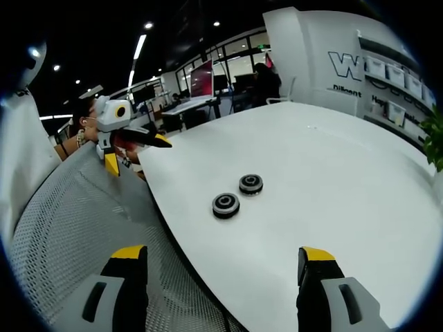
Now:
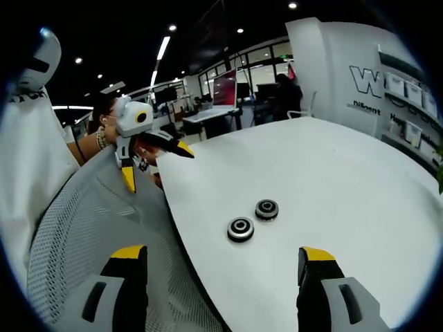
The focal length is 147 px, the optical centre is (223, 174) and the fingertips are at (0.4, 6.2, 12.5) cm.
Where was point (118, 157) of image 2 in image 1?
[100, 148]
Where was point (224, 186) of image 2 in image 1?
[205, 168]
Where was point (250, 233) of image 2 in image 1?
[236, 207]
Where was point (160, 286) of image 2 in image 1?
[153, 278]
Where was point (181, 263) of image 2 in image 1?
[170, 251]
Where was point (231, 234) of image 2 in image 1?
[216, 210]
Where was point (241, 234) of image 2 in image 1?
[226, 209]
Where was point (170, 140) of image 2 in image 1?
[148, 133]
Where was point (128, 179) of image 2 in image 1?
[112, 163]
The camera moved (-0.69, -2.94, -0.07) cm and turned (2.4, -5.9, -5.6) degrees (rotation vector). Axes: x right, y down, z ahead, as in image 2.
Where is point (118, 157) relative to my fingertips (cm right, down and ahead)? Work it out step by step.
Match in image 1: (100, 148)
Lens distortion: too large to triangulate
Estimated depth ≈ 22.6 cm
Right of the camera ≈ -20.0 cm
Down from the camera ≈ -3.4 cm
Offset = (right, down, depth) - fingertips = (-20.0, -3.4, 22.6) - (0.4, 6.2, 12.5) = (-20.4, -9.6, 10.1) cm
Between the fingers? no
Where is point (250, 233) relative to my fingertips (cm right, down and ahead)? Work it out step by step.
Match in image 1: (236, 207)
Lens distortion: too large to triangulate
Estimated depth ≈ 21.2 cm
Right of the camera ≈ 4.2 cm
Down from the camera ≈ 9.0 cm
Offset = (right, down, depth) - fingertips = (4.2, 9.0, 21.2) - (0.4, 6.2, 12.5) = (3.8, 2.8, 8.7) cm
Between the fingers? no
